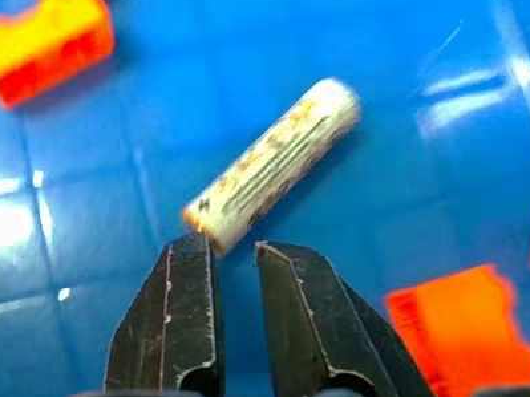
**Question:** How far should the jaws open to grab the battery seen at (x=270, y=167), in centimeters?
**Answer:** about 1.3 centimeters

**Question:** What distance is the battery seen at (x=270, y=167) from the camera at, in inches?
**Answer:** about 4.5 inches

